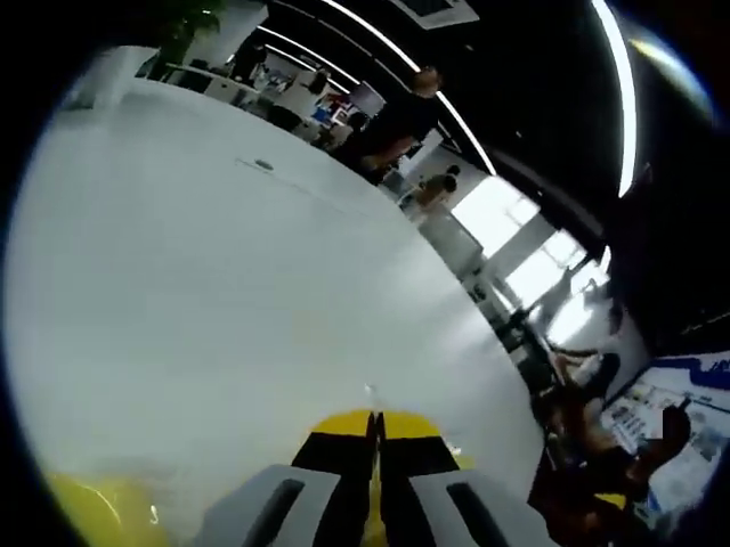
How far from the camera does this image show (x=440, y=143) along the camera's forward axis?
5.379 metres

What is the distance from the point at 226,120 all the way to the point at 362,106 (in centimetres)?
288.5

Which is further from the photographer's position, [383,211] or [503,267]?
[503,267]

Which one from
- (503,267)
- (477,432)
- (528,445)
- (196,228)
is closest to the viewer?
(196,228)

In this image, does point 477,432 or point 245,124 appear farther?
point 245,124

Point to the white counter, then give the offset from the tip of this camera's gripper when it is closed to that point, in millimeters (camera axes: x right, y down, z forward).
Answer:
[205, 296], offset (-111, -51, 6)

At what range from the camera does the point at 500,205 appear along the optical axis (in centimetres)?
446.1

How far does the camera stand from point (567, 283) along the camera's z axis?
2.227ft

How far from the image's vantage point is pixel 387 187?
9.233 ft

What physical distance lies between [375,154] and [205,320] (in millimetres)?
1330

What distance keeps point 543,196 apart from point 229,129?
493.6 cm

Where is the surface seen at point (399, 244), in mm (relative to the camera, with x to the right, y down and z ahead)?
(54, -129, 566)

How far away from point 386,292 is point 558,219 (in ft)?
16.473

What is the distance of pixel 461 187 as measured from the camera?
508.2cm

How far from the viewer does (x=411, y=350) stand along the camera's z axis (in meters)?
0.270

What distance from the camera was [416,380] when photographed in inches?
9.33

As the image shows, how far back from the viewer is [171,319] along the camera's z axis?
0.102 meters

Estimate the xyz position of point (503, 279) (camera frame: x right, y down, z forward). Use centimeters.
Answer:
(243.7, -35.9, 421.1)
